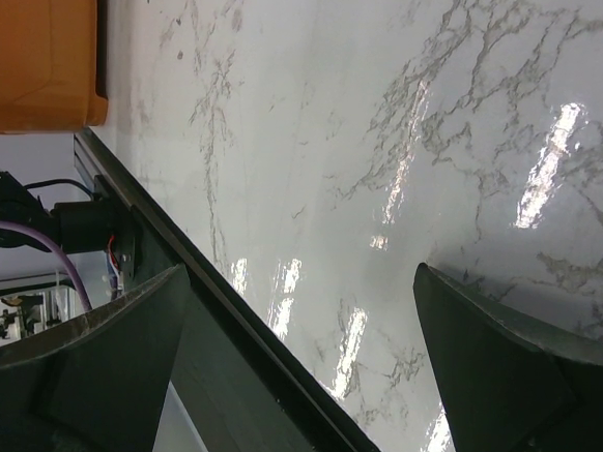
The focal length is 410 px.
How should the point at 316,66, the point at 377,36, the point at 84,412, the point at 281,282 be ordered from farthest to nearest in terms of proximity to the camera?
1. the point at 281,282
2. the point at 316,66
3. the point at 377,36
4. the point at 84,412

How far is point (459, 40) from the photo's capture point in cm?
13.2

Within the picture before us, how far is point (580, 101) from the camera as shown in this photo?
0.106 meters

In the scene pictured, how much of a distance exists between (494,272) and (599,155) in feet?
0.149

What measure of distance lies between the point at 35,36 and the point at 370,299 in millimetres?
471

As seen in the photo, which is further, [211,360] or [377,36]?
[211,360]

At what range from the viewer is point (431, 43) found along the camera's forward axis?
0.461 feet

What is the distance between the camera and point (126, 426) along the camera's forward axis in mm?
100

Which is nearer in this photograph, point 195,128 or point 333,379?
point 333,379

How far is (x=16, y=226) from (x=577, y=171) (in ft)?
1.560

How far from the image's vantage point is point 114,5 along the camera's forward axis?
0.453 m

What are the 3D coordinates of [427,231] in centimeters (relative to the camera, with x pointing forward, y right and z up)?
(14.9, 4.7, -0.2)

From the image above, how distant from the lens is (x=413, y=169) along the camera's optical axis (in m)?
0.151

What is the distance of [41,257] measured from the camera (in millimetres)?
772

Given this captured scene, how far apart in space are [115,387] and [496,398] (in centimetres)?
8.6

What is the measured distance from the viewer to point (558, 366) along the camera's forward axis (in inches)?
2.61

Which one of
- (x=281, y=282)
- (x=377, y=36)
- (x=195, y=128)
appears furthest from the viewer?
(x=195, y=128)

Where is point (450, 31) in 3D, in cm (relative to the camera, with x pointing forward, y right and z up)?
(13.4, 5.0, 6.6)

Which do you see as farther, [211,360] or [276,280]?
[211,360]

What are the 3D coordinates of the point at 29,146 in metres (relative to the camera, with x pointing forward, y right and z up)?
(0.695, -0.469, 0.138)

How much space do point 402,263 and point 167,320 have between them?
90 mm

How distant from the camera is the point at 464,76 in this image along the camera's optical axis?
0.132 m

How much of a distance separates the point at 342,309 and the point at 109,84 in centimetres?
45.6
